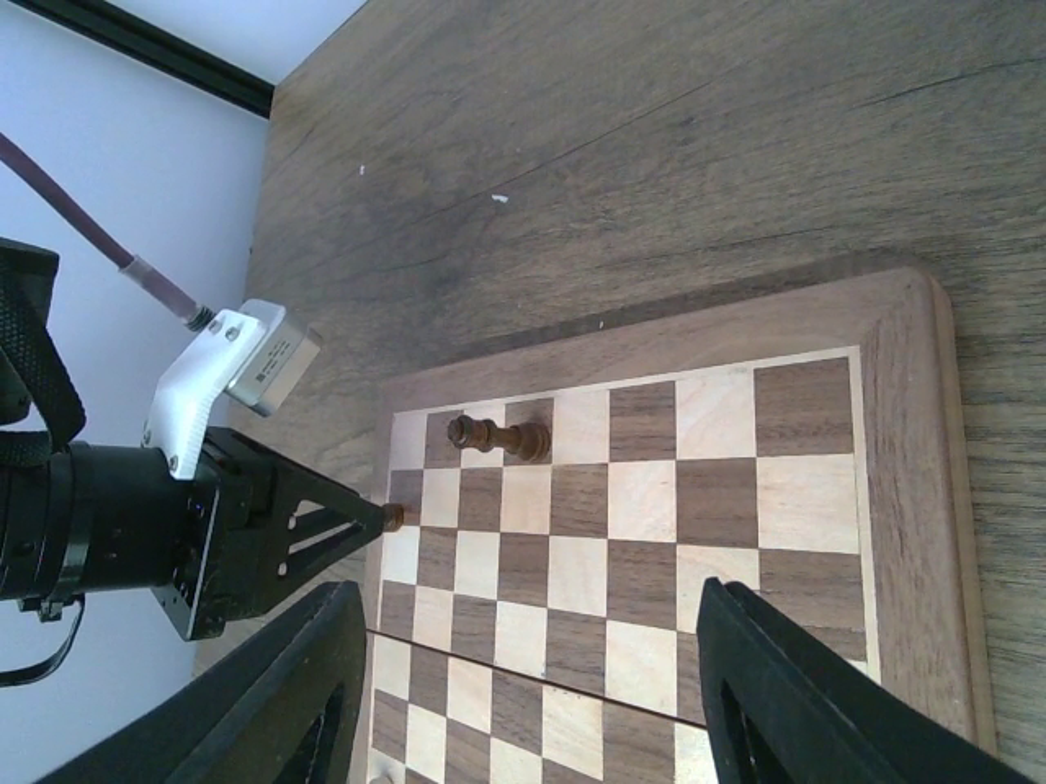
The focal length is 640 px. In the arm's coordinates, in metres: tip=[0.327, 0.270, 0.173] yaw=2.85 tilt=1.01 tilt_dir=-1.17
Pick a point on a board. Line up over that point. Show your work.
Board: pixel (768, 441)
Where the gripper would land: (854, 598)
Gap right in the picture ≈ -0.020 m
Gap up in the picture ≈ 0.048 m
Picture right, in the arm's axes = (cos(yaw), sin(yaw)) = (cos(2.85), sin(2.85)) = (-0.958, 0.287)
Picture up, in the arm's axes = (-sin(yaw), cos(yaw)) = (-0.287, -0.958)
Move = gap right · picture right + gap up · picture up = -0.020 · (-0.958, 0.287) + 0.048 · (-0.287, -0.958) = (0.005, -0.052) m
Target = tip + move = (0.327, 0.270) + (0.005, -0.052) = (0.332, 0.218) m
Distance to move = √(0.005² + (-0.052)²) = 0.052 m
Already lined up (within 0.02 m)? 0.052 ≥ 0.02, so no
